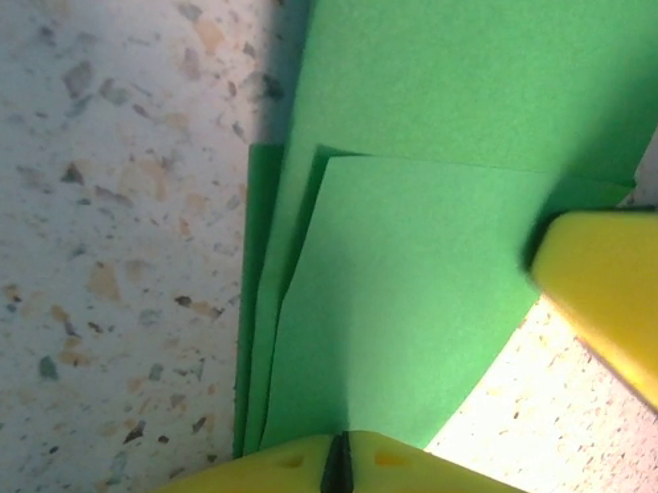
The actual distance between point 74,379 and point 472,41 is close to 0.073 meters.
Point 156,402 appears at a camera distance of 0.069 meters.
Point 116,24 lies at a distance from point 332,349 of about 0.054 meters.
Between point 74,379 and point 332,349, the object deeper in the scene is point 332,349.
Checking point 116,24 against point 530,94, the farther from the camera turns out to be point 530,94.
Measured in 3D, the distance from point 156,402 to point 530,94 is 0.078 meters.
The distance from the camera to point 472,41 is 0.078 meters.
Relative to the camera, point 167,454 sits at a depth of 0.072 meters.
